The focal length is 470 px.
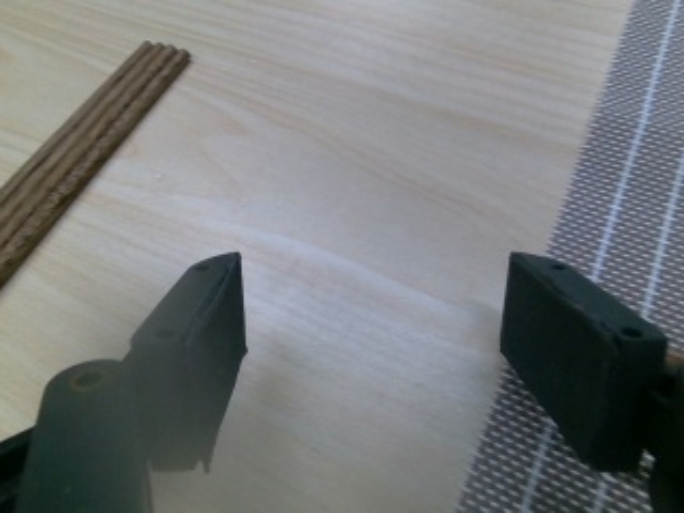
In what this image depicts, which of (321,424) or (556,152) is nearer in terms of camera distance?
(321,424)

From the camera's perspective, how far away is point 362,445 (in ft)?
0.345

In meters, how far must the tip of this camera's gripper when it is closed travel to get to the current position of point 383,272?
0.012

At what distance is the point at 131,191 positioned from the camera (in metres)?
0.144

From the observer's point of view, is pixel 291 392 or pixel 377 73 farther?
pixel 377 73

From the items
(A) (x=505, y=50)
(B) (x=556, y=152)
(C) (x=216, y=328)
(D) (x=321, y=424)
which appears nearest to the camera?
(C) (x=216, y=328)

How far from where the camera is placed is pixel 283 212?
5.32 inches

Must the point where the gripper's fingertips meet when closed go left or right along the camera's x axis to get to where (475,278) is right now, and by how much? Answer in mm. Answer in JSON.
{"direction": "right", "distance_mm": 28}

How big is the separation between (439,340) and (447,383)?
10 millimetres

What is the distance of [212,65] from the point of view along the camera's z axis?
0.166m

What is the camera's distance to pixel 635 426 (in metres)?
0.069

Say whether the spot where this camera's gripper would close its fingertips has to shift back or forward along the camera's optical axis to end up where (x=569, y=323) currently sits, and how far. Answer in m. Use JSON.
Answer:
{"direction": "back", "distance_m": 0.038}

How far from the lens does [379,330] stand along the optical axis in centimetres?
11.7

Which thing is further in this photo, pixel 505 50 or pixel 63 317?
pixel 505 50

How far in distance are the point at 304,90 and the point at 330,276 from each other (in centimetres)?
6.9

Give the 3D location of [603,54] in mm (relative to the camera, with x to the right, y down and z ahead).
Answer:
(84, -65, 149)

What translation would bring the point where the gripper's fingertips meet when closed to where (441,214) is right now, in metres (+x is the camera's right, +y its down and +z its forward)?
(0.021, -0.018, 0.017)

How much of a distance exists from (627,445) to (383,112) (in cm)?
11.2

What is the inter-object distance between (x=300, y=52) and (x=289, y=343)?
105 mm

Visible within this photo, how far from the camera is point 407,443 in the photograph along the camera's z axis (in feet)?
0.343

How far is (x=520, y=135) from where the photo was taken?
0.456 feet

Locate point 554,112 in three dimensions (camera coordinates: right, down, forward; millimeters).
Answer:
(64, -44, 141)

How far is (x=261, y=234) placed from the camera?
0.133 m

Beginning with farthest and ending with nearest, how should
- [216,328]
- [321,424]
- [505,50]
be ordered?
[505,50] > [321,424] > [216,328]

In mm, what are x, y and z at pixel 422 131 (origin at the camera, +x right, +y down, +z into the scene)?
(25, -38, 143)

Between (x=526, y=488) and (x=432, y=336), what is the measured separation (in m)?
0.037

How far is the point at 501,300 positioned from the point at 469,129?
2.19 inches
